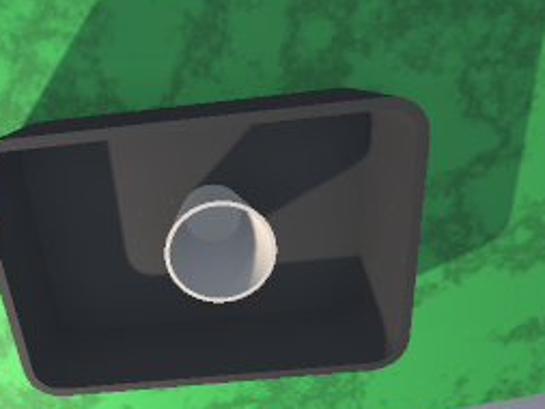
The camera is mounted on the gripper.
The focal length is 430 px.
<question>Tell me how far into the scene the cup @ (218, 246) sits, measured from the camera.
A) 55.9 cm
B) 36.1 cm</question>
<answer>B) 36.1 cm</answer>
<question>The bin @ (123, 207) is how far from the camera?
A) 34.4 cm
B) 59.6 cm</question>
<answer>A) 34.4 cm</answer>
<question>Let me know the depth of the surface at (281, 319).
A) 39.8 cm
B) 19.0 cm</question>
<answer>A) 39.8 cm</answer>
